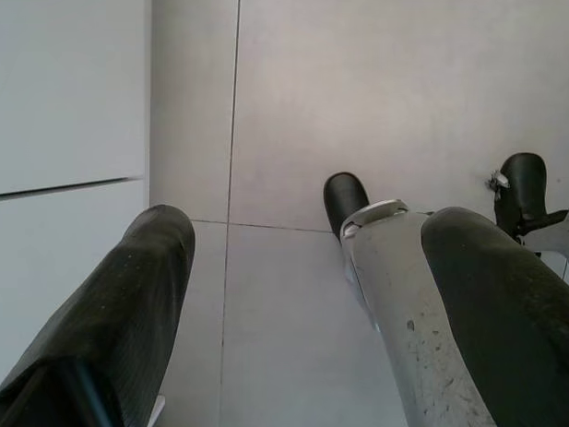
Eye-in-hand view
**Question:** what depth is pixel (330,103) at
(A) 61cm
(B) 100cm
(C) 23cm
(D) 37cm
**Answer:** A

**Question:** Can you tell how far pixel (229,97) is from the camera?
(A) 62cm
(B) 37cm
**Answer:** A

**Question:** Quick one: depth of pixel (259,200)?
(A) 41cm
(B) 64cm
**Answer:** B

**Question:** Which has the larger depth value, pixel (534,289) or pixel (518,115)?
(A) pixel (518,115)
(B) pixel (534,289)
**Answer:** A

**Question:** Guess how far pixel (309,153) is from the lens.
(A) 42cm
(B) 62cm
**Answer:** B

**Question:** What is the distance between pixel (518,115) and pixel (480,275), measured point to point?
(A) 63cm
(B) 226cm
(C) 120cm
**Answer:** A

